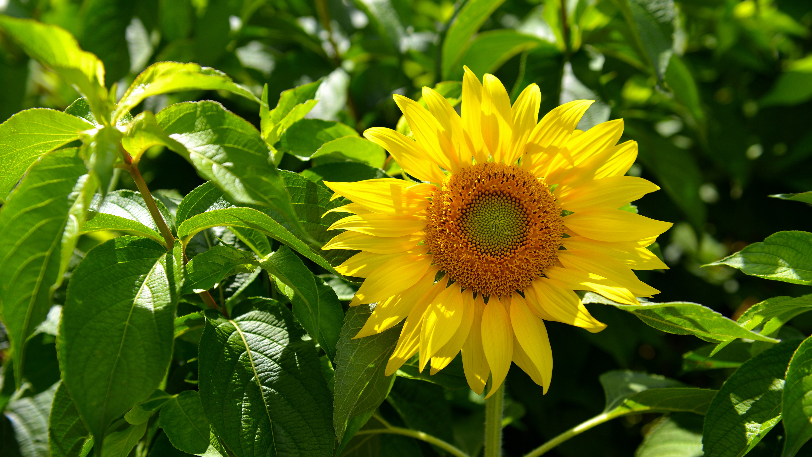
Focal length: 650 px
Is the width of the sunflower above 7 cm?
[A] Yes
[B] No
=> [A] Yes
So how far is the yellow petal seen at x=385, y=195 from the sunflower seen at x=494, y=229?
[A] 3 cm
[B] 11 cm
[C] 6 cm
=> [C] 6 cm
How wide is the brown flower disc, so I know how far to open the claw?
[A] 9 cm
[B] 6 cm
=> [B] 6 cm
distance camera the yellow petal seen at x=385, y=195
[A] 29 cm
[B] 20 cm
=> [A] 29 cm
Measure longest side of the yellow petal seen at x=385, y=195.
[A] 8 cm
[B] 5 cm
=> [B] 5 cm
the depth at the sunflower?
[A] 15 cm
[B] 31 cm
=> [B] 31 cm
